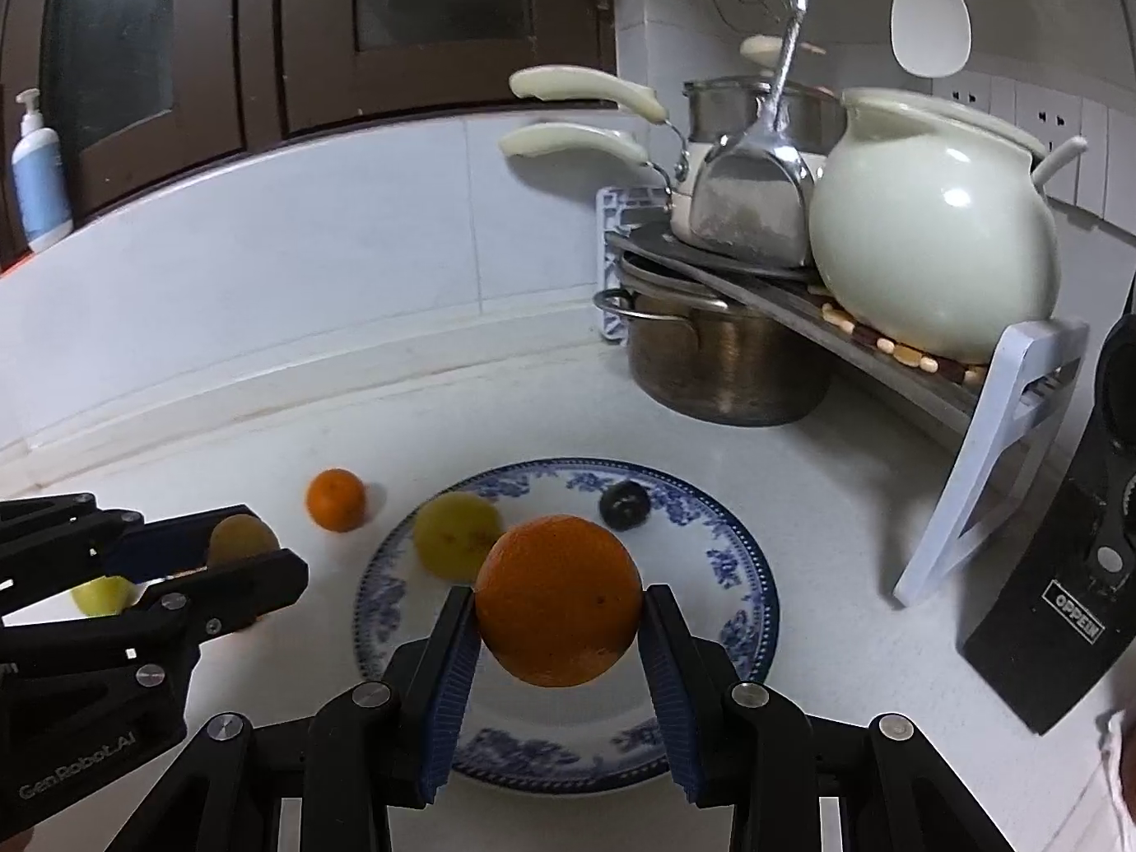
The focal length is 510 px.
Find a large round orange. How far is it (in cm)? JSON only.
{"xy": [558, 593], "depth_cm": 9.7}
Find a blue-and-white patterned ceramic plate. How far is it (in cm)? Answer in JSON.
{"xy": [590, 737], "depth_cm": 18.8}
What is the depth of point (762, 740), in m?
0.06
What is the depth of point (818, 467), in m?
0.34
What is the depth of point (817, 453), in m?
0.36
